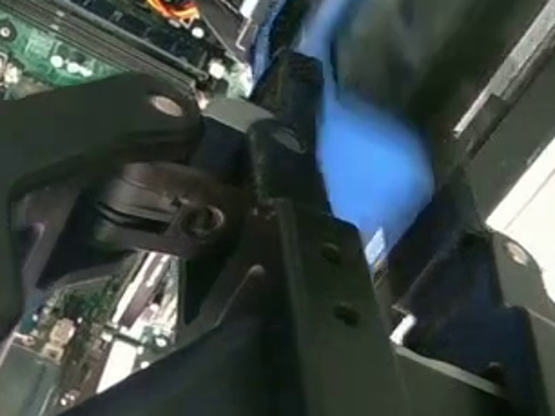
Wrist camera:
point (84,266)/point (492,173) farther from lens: point (492,173)
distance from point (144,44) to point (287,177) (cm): 28.0
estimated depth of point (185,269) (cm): 11.0
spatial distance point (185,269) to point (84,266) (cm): 1.6
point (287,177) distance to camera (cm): 10.6
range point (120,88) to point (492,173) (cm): 15.7
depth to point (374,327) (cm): 8.0
